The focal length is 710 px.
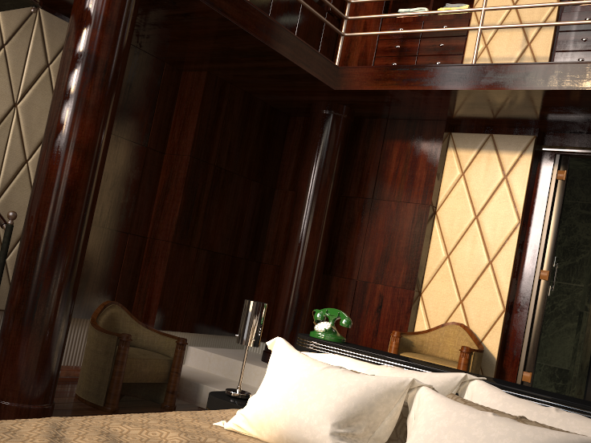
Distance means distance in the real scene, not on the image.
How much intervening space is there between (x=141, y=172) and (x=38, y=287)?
1.77 meters

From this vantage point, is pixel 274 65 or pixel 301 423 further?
pixel 274 65

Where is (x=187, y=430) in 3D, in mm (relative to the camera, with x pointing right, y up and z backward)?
(-310, -600, -2023)

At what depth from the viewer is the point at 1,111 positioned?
3952 mm

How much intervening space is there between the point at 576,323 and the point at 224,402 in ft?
13.6

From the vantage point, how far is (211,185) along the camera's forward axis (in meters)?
5.12

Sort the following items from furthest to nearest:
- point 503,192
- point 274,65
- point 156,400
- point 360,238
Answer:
1. point 360,238
2. point 503,192
3. point 274,65
4. point 156,400

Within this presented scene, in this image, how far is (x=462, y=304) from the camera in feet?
16.0

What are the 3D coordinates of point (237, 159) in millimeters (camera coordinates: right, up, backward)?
(-436, 465, -5321)

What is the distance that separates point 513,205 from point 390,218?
0.85 metres

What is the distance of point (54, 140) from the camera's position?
3299 mm

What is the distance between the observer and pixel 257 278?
18.7 feet

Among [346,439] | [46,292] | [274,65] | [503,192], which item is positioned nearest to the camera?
[346,439]

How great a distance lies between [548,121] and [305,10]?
2023mm

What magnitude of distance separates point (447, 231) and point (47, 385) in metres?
2.90

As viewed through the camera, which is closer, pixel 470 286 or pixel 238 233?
pixel 470 286

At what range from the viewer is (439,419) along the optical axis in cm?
183

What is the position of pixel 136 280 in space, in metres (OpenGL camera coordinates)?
(-1.11, -0.41, -4.93)

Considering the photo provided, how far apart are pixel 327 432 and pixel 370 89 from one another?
314 centimetres

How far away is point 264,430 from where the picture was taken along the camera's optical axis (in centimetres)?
205

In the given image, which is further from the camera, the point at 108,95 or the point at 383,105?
the point at 383,105

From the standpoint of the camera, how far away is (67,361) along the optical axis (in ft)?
14.9

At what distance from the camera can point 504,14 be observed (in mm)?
5076
